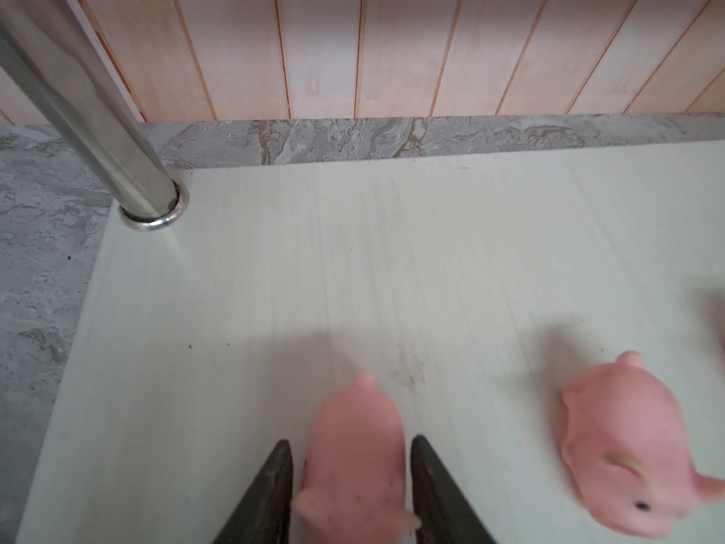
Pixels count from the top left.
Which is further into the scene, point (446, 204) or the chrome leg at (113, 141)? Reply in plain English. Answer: Probably point (446, 204).
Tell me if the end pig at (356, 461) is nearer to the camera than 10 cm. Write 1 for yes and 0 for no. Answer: 1
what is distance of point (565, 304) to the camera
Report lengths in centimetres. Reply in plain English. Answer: 13.5 cm.
